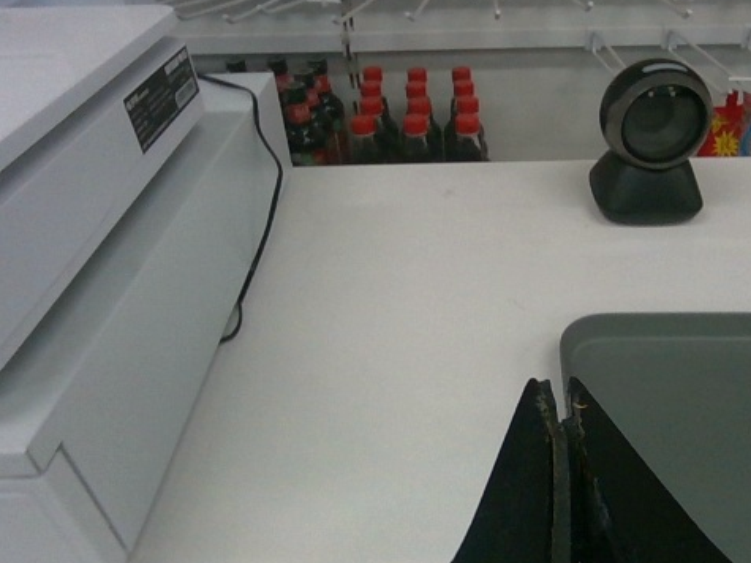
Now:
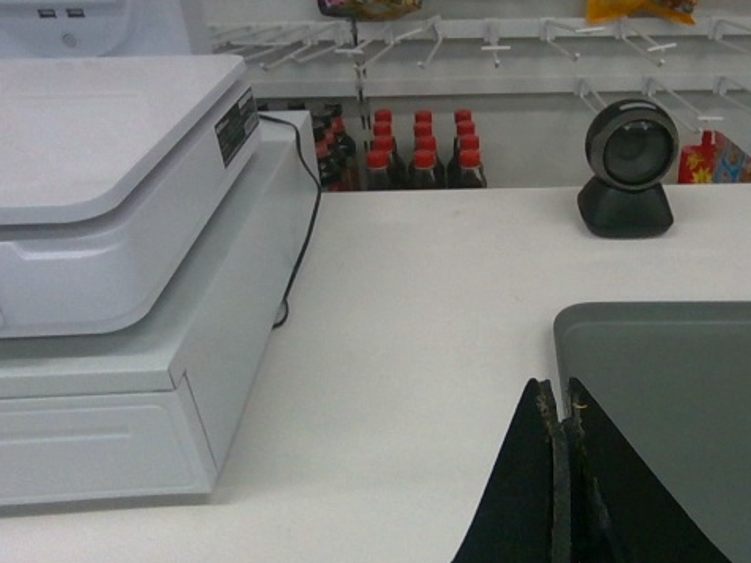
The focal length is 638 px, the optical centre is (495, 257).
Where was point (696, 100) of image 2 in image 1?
[722, 55]
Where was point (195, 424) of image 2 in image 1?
[83, 507]
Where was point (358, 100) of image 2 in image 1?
[344, 56]
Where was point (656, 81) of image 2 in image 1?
[678, 34]
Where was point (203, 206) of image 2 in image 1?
[105, 207]
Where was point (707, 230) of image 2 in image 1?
[742, 214]
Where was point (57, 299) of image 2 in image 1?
out of view
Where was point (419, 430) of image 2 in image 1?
[391, 485]
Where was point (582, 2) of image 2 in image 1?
out of view
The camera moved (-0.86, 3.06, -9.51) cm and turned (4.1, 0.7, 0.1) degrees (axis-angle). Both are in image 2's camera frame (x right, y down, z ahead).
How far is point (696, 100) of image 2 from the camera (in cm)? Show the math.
In image 1: (722, 55)
Lens distortion: small
Without the rotation = (722, 55) rotated by (-4.1, -0.7, -0.1) degrees = (709, 105)
Shift in x = 709 − 696 = 13 px
Pixels from centre = 709 − 495 = 214 px
Depth = (focal length × move right − pixels from centre × move ahead) ÷ shift = (638 × (-0.86) − 214 × (-9.51)) ÷ 13 = (-548.68 − (-2035.14)) ÷ 13 = 1486.46 ÷ 13 = 114.3 cm
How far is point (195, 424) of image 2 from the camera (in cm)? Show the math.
In image 1: (83, 507)
Lens distortion: small
Without the rotation = (83, 507) rotated by (-4.1, -0.7, -0.1) degrees = (59, 564)
Shift in y = 564 − 424 = 140 px
Pixels from centre = 564 − 257 = 307 px
Depth = (focal length × move down − pixels from centre × move ahead) ÷ shift = (638 × 3.06 − 307 × (-9.51)) ÷ 140 = (1952.28 − (-2919.57)) ÷ 140 = 4871.85 ÷ 140 = 34.8 cm
